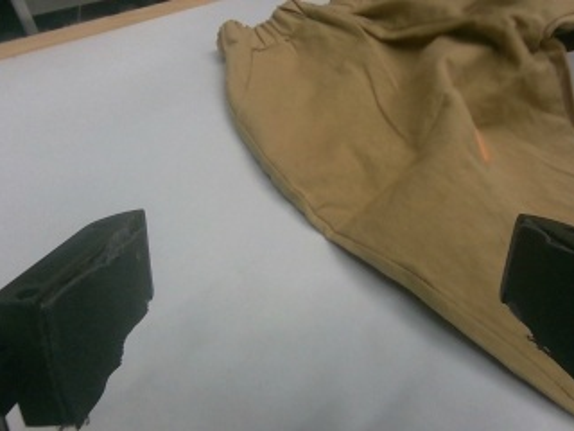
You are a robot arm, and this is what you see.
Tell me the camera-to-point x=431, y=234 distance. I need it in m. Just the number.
0.187

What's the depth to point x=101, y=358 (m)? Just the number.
0.070

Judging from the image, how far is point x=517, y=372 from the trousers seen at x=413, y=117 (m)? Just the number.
0.162

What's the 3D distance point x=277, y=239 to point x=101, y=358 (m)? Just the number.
0.135

